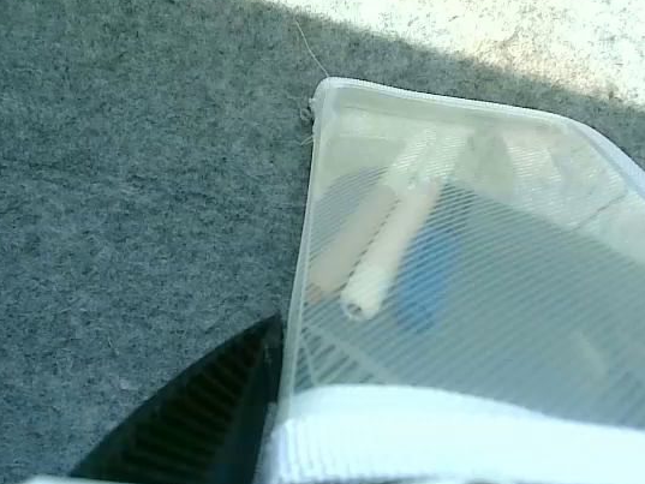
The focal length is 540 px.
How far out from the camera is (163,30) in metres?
0.260

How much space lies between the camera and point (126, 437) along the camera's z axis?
9.0cm

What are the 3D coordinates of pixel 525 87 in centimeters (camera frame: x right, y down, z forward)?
(9.8, -7.5, 26.9)

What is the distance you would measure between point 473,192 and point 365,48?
0.292 feet

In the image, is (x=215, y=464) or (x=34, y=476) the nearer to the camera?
(x=215, y=464)

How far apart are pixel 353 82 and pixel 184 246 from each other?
4.55 inches

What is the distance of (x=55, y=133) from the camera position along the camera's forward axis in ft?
0.858

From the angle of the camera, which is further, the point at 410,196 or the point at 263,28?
the point at 263,28

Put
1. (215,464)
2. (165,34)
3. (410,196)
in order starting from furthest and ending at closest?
(165,34), (410,196), (215,464)

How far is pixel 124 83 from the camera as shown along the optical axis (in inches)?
10.28

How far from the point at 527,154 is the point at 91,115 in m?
0.208

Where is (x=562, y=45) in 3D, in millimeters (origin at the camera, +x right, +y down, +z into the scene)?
(115, -94, 268)

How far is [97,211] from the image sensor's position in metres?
0.265

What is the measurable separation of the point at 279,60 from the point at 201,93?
1.61 inches

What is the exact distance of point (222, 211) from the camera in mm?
268

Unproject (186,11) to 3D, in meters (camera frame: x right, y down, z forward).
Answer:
(-0.065, -0.110, 0.260)

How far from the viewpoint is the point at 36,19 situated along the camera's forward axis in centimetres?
25.7

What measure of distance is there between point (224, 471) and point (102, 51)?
0.234m

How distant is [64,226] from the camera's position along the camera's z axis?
0.870 ft

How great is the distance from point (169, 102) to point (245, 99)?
0.121 feet

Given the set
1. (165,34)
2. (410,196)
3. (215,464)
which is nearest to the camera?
(215,464)

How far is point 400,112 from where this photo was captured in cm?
26.3
